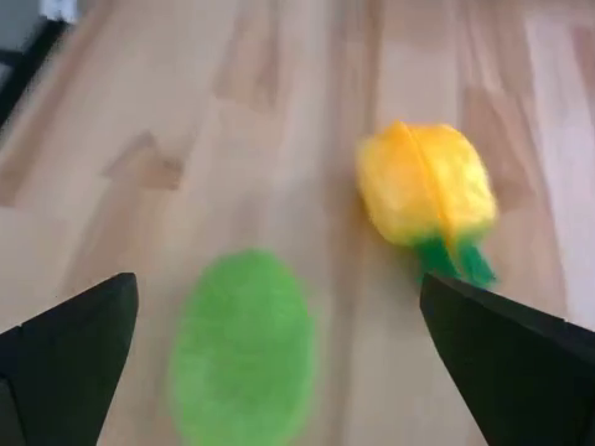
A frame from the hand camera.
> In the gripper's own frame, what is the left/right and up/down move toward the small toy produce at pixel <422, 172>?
It's 0.052 m right and 0.020 m up.
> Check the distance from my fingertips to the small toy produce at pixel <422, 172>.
The gap is 0.074 m.
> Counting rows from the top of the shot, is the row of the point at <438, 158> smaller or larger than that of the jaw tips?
The row number is smaller for the point at <438, 158>.
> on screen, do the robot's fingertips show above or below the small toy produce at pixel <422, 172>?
The robot's fingertips appear below the small toy produce at pixel <422, 172> in the photo.
